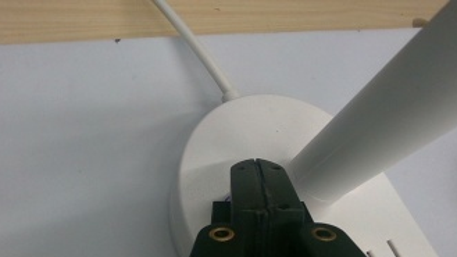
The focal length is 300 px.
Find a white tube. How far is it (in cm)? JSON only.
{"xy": [454, 71], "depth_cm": 5.8}
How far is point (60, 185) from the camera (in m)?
0.13
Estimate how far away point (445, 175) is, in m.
0.20
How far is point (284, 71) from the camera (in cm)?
20.3
